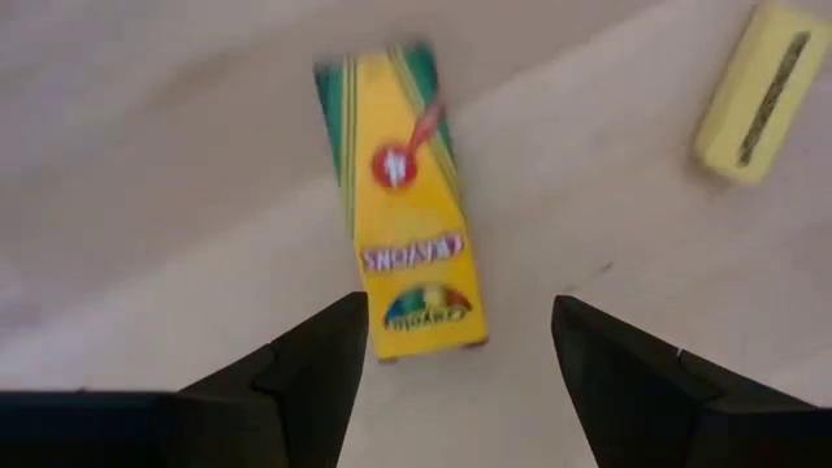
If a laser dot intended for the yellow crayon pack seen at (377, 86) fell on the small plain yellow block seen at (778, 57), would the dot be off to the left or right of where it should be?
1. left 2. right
2
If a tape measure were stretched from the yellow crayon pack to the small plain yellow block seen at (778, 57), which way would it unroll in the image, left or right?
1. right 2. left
1
